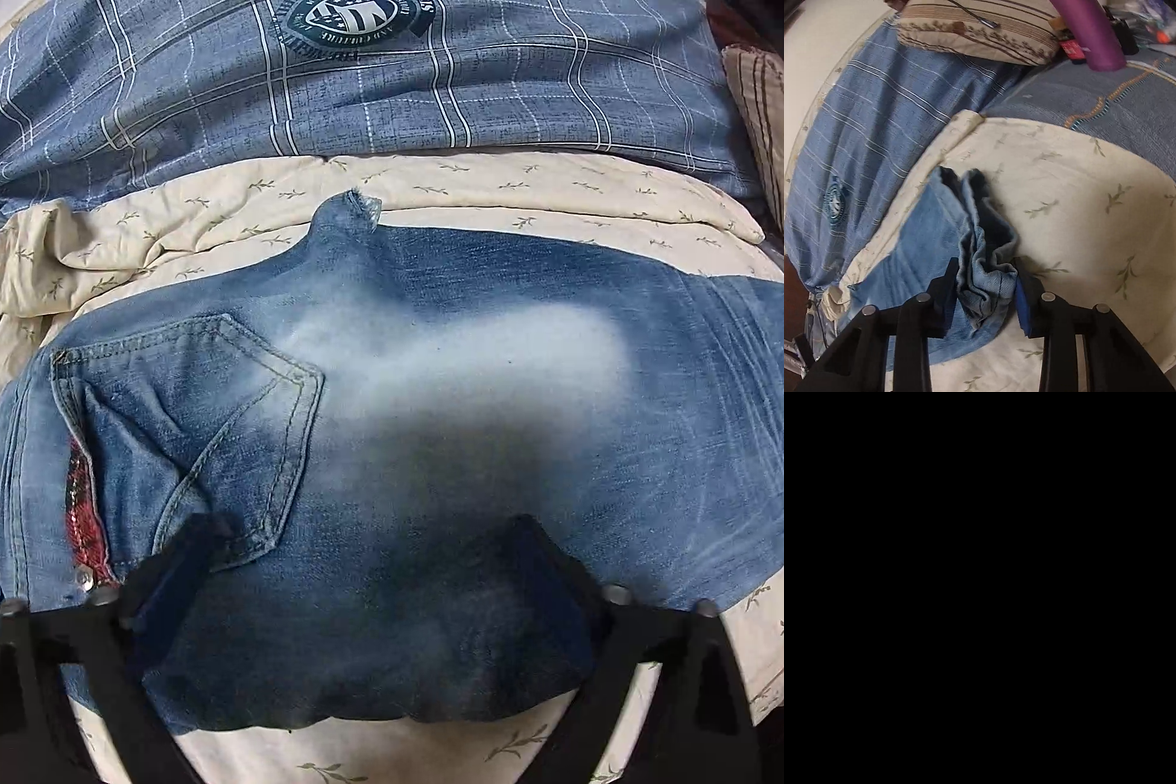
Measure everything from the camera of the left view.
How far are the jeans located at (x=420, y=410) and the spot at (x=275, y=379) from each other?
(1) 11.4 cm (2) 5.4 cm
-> 2
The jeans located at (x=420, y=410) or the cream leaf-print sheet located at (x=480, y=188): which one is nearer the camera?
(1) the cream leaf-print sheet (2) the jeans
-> 2
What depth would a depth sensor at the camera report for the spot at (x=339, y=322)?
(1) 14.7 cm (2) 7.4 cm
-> 1
